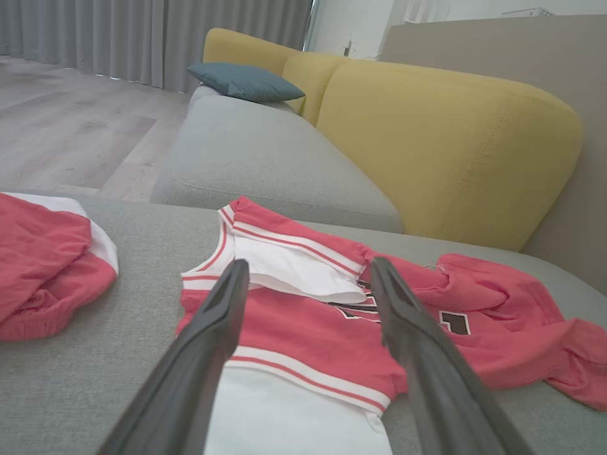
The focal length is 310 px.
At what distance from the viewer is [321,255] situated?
0.345 metres

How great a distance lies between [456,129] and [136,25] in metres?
3.443

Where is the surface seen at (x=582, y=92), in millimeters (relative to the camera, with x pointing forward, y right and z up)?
(730, 681, 331)

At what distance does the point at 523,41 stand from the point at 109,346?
1.229 m

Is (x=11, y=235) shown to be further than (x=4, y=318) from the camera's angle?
Yes

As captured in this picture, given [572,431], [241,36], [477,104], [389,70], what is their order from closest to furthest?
[572,431] → [477,104] → [389,70] → [241,36]

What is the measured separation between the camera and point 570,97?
0.757m

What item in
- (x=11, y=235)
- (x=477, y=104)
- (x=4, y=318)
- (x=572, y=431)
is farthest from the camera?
(x=477, y=104)

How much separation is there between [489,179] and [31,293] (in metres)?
0.743

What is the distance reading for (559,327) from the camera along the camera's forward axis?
0.290 meters

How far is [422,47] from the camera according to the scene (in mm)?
1379

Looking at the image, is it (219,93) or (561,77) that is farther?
(219,93)

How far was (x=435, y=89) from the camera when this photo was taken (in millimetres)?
788

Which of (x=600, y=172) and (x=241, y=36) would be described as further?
(x=241, y=36)

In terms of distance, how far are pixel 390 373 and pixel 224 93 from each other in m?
1.620

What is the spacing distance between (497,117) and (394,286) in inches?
27.05

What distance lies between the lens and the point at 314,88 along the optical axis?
66.39 inches

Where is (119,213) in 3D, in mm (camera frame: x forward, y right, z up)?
(376, -224, 17)

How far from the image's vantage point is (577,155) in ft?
2.211

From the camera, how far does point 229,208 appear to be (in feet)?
1.252

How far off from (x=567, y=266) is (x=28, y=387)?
0.952 m

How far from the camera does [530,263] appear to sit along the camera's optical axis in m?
0.587

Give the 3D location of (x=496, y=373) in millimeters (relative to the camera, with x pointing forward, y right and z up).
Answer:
(244, 159, -121)
